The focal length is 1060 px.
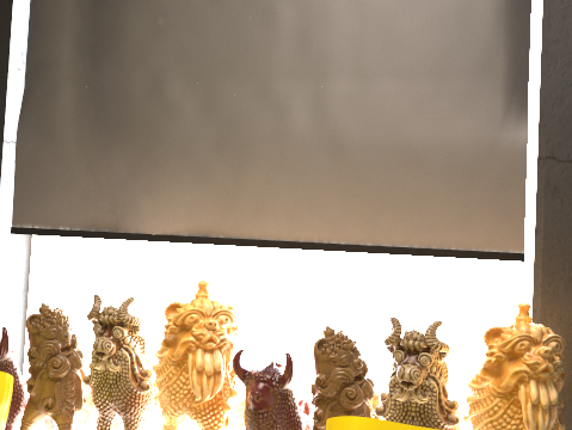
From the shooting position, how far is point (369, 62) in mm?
4090

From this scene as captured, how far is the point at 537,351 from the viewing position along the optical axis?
316 centimetres

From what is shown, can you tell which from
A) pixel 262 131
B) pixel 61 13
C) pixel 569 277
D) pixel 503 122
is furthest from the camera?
pixel 61 13

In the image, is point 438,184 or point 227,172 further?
point 227,172

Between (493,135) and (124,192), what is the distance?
5.02ft

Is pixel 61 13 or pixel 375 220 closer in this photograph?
pixel 375 220

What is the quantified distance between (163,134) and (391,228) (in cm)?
102

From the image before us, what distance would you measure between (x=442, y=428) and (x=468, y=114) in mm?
1217

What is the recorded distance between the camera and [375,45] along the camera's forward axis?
4085 millimetres

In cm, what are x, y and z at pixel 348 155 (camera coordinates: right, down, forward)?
(24, -23, 409)

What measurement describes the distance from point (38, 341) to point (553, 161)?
74.8 inches

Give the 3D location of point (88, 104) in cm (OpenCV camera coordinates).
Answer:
(-85, -47, 449)

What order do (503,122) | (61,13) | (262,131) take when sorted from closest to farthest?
1. (503,122)
2. (262,131)
3. (61,13)

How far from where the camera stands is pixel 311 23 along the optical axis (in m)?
4.17

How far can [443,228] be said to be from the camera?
397 centimetres

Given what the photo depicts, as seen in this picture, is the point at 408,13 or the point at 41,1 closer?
the point at 408,13

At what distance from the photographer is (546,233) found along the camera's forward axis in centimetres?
364

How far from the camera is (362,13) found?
13.5ft

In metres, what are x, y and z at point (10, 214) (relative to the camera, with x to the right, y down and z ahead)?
(-1.23, 0.00, 4.68)

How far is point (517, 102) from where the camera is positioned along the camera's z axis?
392 cm

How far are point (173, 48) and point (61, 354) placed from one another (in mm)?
1366

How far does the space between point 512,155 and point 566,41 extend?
475mm

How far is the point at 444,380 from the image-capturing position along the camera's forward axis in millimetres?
3394
